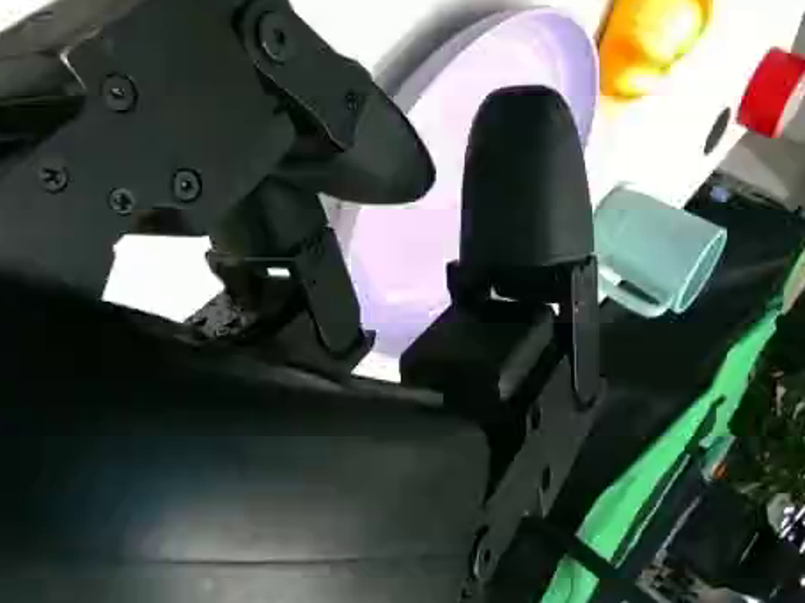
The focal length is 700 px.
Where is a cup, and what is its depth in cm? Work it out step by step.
Position in the image: (664, 249)
Edge pixels: (627, 307), (669, 206)
Size in the image = sqrt((669 - 627)^2 + (307 - 206)^2) = 109 px
Actual size: about 9.3 cm
Depth = focal length * actual size / size in the image = 700 * 9.3 / 109 = 59.7 cm
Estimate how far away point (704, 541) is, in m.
3.13
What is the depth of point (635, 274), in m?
0.58
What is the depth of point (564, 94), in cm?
41.1
